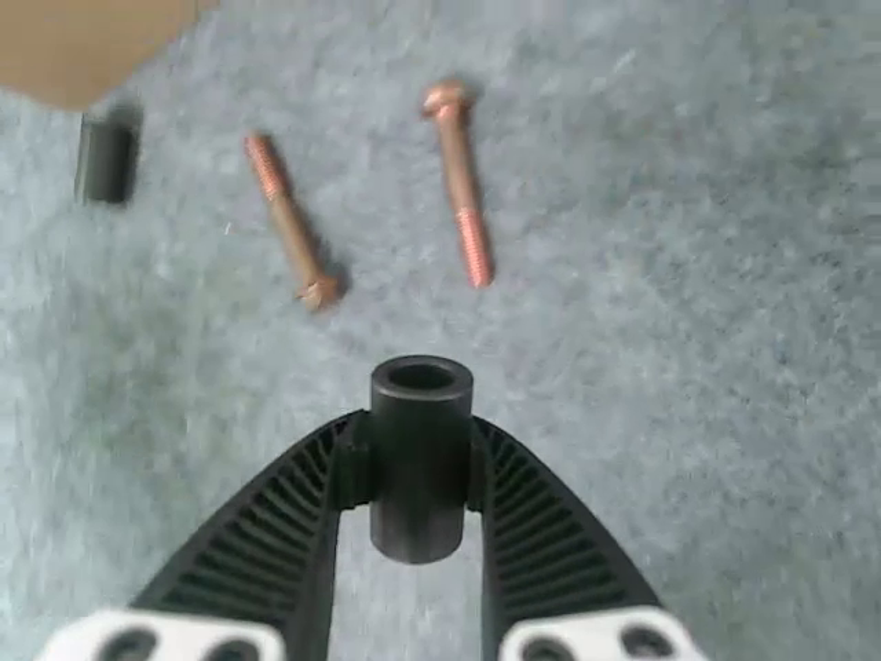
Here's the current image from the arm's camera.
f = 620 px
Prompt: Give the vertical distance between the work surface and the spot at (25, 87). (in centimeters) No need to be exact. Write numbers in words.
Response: Three centimetres.

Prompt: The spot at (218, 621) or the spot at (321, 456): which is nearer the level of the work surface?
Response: The spot at (321, 456).

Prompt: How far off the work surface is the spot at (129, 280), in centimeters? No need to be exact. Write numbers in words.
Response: Zero centimetres.

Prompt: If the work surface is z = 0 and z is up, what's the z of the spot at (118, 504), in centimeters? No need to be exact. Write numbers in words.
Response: Zero centimetres.

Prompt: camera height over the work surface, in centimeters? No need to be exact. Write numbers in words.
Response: Twenty-four centimetres.

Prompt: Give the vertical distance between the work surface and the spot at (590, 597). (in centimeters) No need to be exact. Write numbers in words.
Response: Sixteen centimetres.

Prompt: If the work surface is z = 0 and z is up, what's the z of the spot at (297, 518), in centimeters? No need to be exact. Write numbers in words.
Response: Fifteen centimetres.

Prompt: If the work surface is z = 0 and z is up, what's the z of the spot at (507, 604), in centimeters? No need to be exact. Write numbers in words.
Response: Sixteen centimetres.

